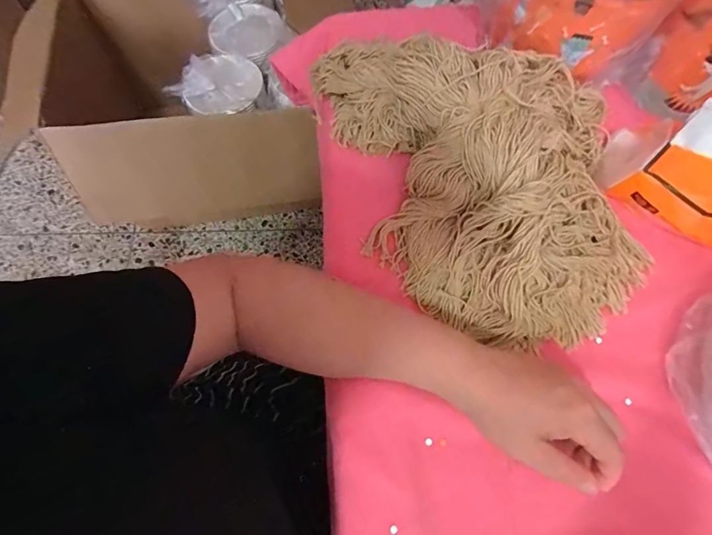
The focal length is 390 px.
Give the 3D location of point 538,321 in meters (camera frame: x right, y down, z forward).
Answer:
(0.160, 0.047, 0.343)

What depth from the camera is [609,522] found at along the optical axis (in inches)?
11.94

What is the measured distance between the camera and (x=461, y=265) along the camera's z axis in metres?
0.34

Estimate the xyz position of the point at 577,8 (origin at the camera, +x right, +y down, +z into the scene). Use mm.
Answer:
(191, -223, 339)

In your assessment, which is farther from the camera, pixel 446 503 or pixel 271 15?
pixel 271 15

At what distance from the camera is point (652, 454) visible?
0.31m

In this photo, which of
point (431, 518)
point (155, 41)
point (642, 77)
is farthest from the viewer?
point (155, 41)

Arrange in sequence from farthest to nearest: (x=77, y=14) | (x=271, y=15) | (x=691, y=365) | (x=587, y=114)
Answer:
(x=77, y=14)
(x=271, y=15)
(x=587, y=114)
(x=691, y=365)

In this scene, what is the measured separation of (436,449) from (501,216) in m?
0.20

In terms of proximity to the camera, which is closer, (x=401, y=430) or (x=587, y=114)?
(x=401, y=430)

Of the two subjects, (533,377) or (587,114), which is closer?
(533,377)

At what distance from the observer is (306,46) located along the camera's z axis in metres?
0.50

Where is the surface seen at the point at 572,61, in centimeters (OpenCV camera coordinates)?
(21.5, -20.5, 39.2)

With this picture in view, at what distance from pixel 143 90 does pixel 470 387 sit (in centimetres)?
150.8

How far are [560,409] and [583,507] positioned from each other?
0.363ft

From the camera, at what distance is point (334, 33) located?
1.632 feet

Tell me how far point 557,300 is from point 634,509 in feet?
0.55

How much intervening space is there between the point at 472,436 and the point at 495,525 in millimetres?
63

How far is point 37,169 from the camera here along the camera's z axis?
1143mm

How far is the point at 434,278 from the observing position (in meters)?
0.35

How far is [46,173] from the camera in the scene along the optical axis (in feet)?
3.74

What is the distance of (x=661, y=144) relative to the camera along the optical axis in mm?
360

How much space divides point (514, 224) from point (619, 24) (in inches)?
8.61
